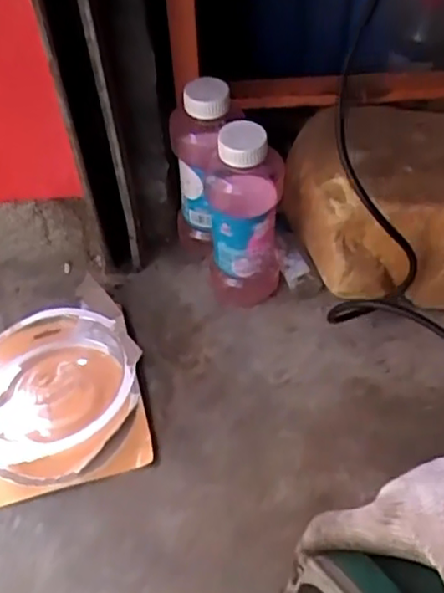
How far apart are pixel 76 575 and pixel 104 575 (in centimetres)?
2.2

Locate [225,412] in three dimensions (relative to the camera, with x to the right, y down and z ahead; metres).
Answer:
(0.003, 0.107, 0.608)

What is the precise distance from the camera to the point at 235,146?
0.55 meters

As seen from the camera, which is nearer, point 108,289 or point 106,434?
point 106,434

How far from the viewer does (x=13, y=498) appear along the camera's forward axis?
0.57 meters

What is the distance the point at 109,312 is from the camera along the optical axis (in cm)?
68.7

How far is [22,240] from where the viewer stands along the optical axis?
727mm

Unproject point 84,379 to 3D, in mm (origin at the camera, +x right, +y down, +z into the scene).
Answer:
(-128, 77, 618)

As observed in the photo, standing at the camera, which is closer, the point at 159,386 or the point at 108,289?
the point at 159,386

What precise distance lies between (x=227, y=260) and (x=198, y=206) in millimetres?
74

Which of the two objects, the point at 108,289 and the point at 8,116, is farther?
the point at 108,289

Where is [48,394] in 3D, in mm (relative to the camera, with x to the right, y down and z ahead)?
(-161, 91, 622)

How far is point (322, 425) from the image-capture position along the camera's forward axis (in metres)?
0.60

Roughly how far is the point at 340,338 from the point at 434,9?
15.35 inches

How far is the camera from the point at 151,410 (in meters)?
0.62

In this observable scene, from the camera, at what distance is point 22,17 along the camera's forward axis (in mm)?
503

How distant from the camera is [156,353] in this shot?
0.65 m

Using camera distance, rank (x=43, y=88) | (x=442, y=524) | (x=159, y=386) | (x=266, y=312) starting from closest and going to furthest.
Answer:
(x=442, y=524) < (x=43, y=88) < (x=159, y=386) < (x=266, y=312)

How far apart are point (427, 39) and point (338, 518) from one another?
0.63 meters

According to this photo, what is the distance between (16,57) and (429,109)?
41.6cm

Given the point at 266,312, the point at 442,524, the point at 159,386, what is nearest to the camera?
the point at 442,524

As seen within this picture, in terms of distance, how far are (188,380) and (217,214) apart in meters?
0.16

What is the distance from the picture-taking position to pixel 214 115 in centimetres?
61.5
